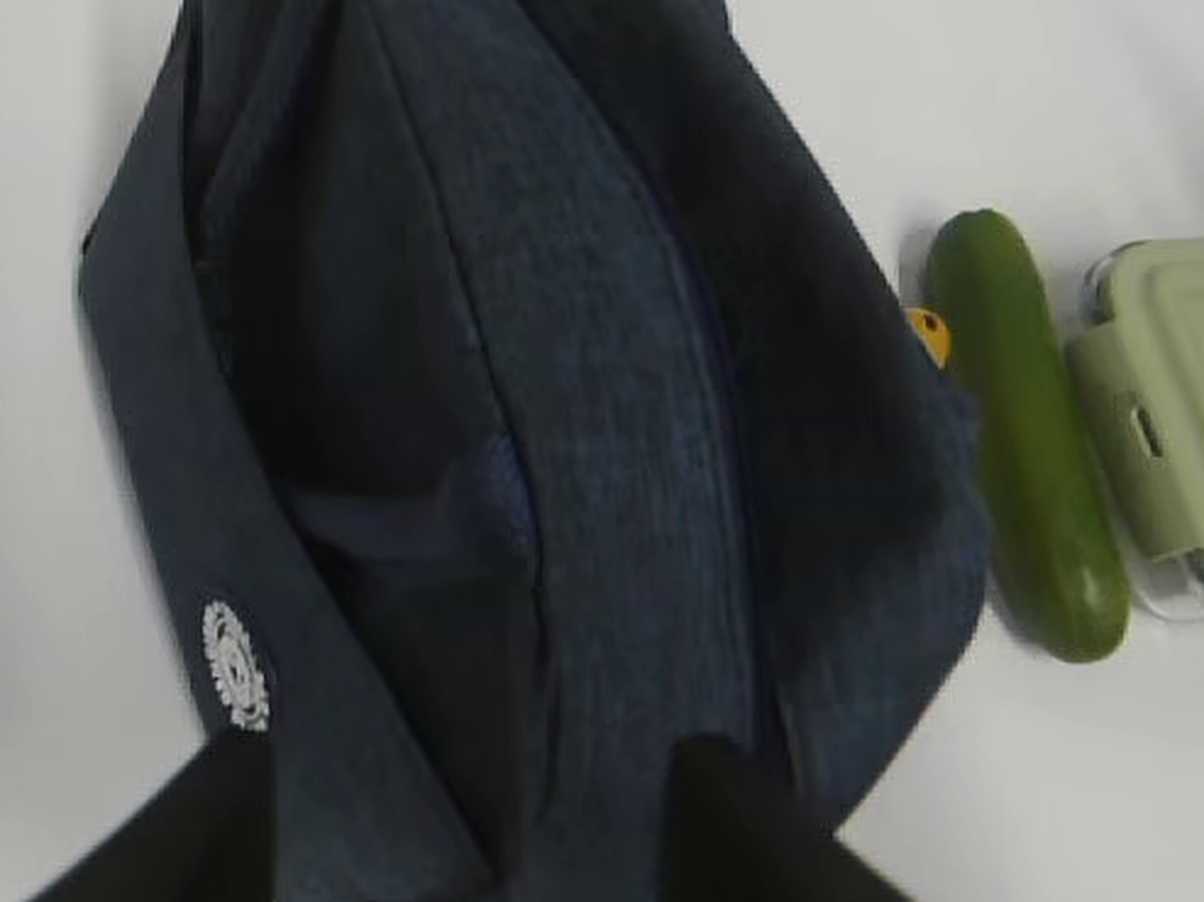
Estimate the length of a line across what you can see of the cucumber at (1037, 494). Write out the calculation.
Real size ≈ 16.5 cm
Edges: (958, 216), (1086, 662)
Apparent size = √((1086 - 958)² + (662 - 216)²) = 464 px
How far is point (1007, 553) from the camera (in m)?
0.39
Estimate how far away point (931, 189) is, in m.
0.47
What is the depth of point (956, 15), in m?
0.52
